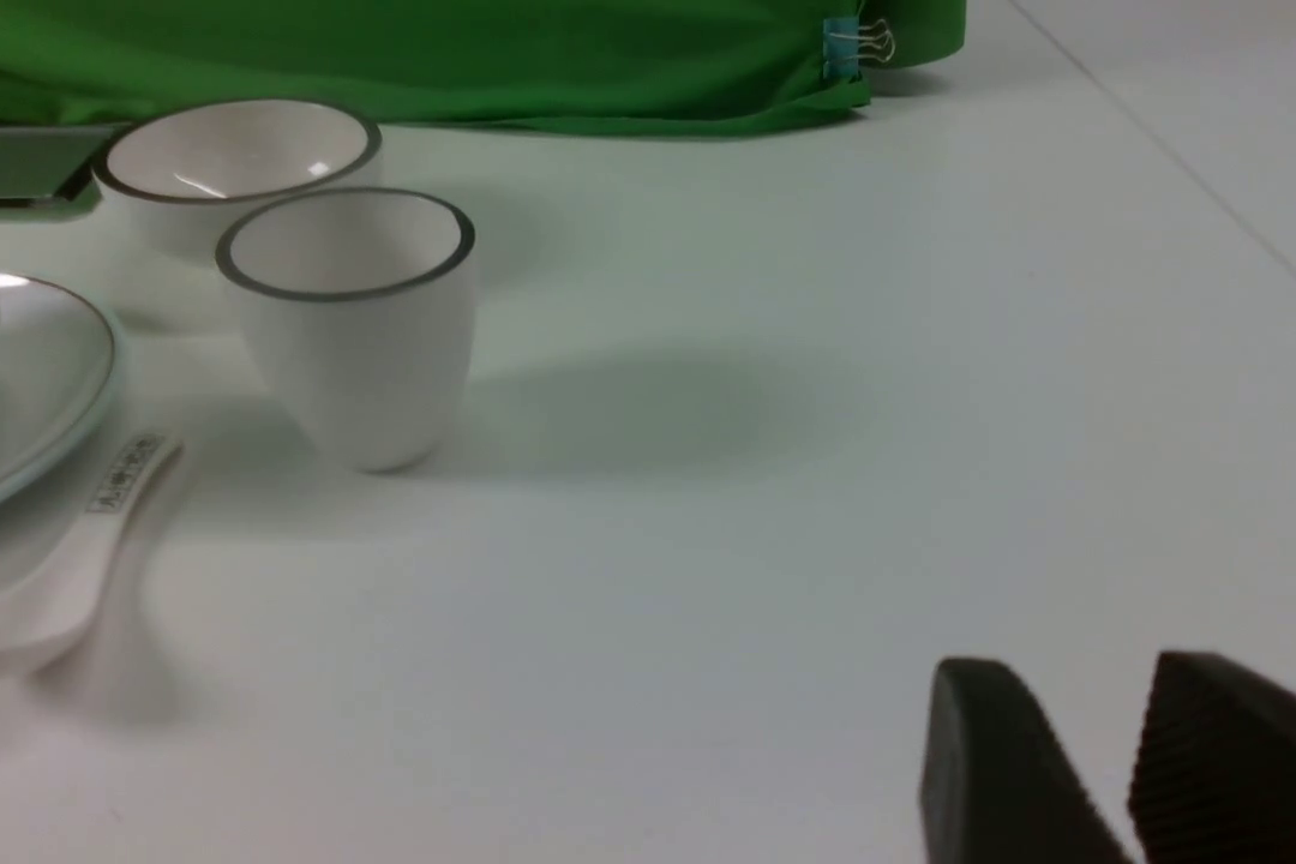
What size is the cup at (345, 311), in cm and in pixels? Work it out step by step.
True size ≈ 9.4 cm
Edge pixels: (343, 189), (349, 466)
Size in pixels = √((349 - 343)² + (466 - 189)²) = 277 px
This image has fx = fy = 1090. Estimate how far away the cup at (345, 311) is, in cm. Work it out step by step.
Depth = focal length · true size / size in pixels = 1090 · 9.4 / 277 = 37.0 cm
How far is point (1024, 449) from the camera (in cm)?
39.3
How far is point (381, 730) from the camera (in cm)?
28.9
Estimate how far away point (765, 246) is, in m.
0.521
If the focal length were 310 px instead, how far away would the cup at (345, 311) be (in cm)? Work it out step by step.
Depth = focal length · true size / size in pixels = 310 · 9.4 / 277 = 10.5 cm
